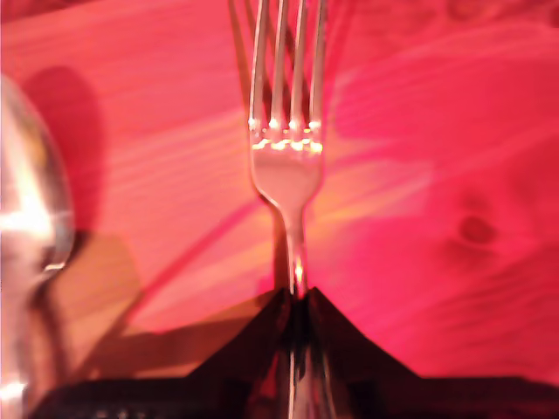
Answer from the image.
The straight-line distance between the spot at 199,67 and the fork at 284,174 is 4.8 centimeters.
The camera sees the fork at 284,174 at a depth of 13.9 centimeters.
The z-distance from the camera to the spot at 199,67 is 14.1 centimeters.
